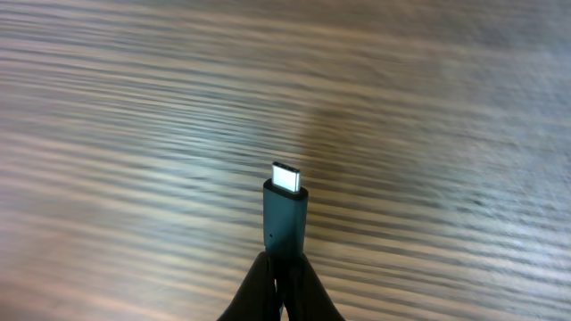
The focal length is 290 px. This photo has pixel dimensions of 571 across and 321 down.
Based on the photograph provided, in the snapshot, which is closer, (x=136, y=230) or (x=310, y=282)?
(x=310, y=282)

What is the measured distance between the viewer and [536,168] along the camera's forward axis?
0.077 m

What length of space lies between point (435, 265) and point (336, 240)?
0.035m

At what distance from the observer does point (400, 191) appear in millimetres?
88

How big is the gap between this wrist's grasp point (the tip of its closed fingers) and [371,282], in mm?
39

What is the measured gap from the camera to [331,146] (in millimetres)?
84

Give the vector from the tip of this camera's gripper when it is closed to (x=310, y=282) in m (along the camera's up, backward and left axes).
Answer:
(0.005, 0.024, -0.007)

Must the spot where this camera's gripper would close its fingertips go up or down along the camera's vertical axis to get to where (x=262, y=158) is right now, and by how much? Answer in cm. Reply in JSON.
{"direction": "up", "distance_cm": 3.5}

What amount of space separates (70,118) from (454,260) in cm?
13.8

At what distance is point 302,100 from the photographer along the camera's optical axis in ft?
0.259

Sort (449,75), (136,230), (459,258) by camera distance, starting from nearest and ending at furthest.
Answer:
(449,75) < (459,258) < (136,230)

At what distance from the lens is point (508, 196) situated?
82 mm

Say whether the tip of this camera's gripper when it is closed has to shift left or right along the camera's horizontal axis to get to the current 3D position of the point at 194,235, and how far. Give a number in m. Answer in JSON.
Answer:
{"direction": "left", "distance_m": 0.035}

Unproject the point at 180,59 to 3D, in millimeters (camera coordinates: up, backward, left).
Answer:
(28, -79, 28)

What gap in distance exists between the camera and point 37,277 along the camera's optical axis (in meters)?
0.154

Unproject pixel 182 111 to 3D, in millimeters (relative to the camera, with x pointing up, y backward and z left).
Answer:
(14, -87, 30)

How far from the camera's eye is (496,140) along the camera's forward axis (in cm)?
7.5

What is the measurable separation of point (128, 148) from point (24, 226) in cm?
8.2

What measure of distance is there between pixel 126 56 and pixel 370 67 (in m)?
0.067

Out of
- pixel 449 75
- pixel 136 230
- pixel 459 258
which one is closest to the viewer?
pixel 449 75

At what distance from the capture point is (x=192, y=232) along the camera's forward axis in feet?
0.372

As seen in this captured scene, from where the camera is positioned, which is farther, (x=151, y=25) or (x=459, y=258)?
(x=459, y=258)

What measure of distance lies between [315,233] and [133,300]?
0.109 meters

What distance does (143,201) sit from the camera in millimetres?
110

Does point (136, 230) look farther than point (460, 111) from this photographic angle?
Yes

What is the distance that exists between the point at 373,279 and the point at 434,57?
0.264 feet

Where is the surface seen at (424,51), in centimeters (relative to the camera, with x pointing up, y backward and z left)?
(2.6, -6.8, -3.3)
